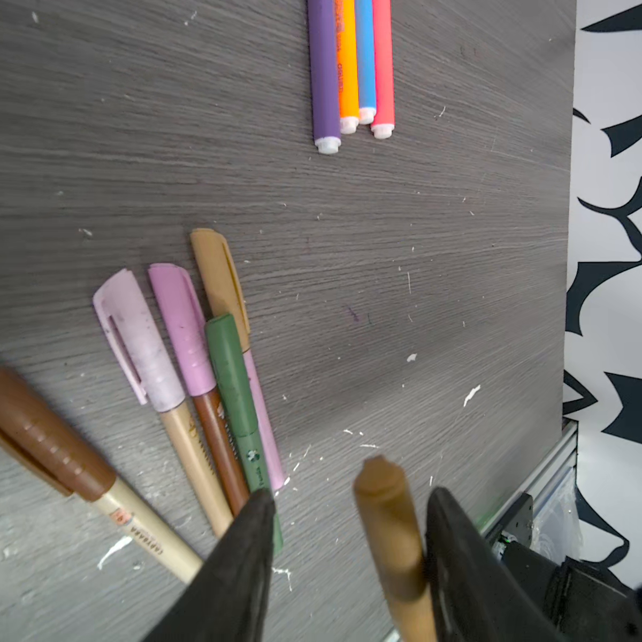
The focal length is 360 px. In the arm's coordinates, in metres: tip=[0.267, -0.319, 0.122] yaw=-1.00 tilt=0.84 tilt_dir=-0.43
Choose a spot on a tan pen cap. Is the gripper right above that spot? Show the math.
Tan pen cap: at (214, 259)
Going straight down, the gripper lands at: (344, 513)
Gap right in the picture ~ 0.009 m, after correcting for the viewing angle (in raw pixels, the point is left of the landing spot)
Gap up in the picture ~ 0.067 m
Picture right, in the arm's axes = (cos(yaw), sin(yaw)) = (cos(-1.00), sin(-1.00)) = (0.540, -0.841)
Picture up, in the arm's axes = (-sin(yaw), cos(yaw)) = (0.841, 0.540)
Move = gap right * picture right + gap up * picture up = 0.009 * (0.540, -0.841) + 0.067 * (0.841, 0.540) = (0.061, 0.029) m
New position = tip + move = (0.267, -0.319) + (0.061, 0.029) = (0.328, -0.290) m
Distance to move = sqrt(0.061**2 + 0.029**2) = 0.068 m
Lined up (within 0.02 m)? 0.068 >= 0.02, so no
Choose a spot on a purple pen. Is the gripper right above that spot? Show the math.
Purple pen: at (325, 110)
Going straight down, the gripper lands at: (344, 513)
Gap right in the picture ~ 0.073 m, after correcting for the viewing angle (in raw pixels, the point is left of the landing spot)
Gap up in the picture ~ 0.148 m
Picture right, in the arm's axes = (cos(yaw), sin(yaw)) = (cos(-1.00), sin(-1.00)) = (0.540, -0.841)
Picture up, in the arm's axes = (-sin(yaw), cos(yaw)) = (0.841, 0.540)
Move = gap right * picture right + gap up * picture up = 0.073 * (0.540, -0.841) + 0.148 * (0.841, 0.540) = (0.164, 0.019) m
New position = tip + move = (0.267, -0.319) + (0.164, 0.019) = (0.431, -0.300) m
Distance to move = sqrt(0.164**2 + 0.019**2) = 0.165 m
Lined up (within 0.02 m)? 0.165 >= 0.02, so no
